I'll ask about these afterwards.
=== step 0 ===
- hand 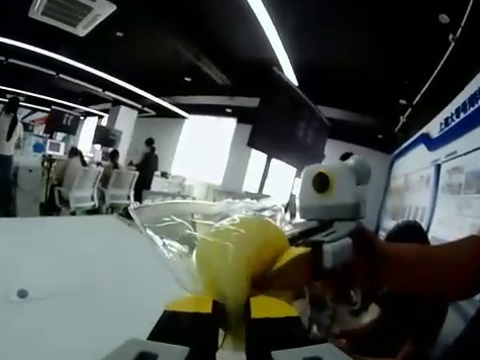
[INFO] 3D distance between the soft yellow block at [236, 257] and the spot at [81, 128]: 6608 mm
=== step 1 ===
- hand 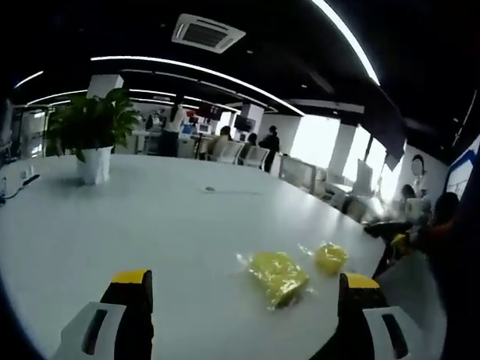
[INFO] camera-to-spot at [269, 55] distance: 2489 mm
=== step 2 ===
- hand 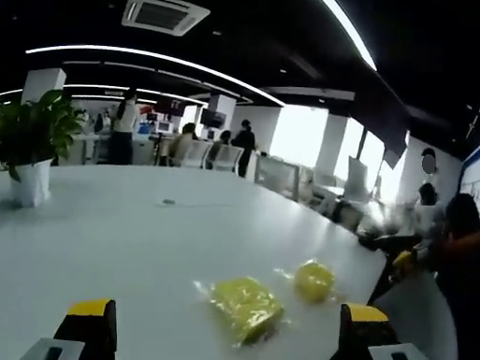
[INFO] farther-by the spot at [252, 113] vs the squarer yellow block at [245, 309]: 5943 mm
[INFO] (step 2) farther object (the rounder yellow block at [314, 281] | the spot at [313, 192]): The spot at [313, 192]
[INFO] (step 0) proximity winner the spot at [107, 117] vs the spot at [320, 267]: The spot at [320, 267]
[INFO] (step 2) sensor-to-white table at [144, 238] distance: 367 mm
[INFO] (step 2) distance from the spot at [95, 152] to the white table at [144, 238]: 3232 mm
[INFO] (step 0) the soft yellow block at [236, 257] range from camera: 111 mm
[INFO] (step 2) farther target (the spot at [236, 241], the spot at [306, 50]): The spot at [306, 50]
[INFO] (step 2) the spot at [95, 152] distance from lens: 2656 mm
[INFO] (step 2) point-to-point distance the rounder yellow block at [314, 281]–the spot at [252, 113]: 6306 mm
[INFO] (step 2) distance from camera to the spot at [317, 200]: 2456 mm
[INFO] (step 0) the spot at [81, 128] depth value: 4712 mm
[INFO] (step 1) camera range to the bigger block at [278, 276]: 233 mm
